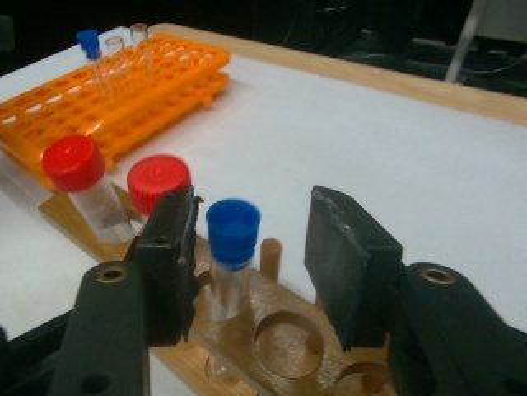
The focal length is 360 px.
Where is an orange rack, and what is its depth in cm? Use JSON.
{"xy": [65, 108], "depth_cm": 33.7}
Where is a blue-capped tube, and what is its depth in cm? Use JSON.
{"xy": [233, 216], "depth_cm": 9.3}
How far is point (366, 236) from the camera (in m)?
0.07
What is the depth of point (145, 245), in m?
0.07
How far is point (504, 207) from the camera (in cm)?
26.3
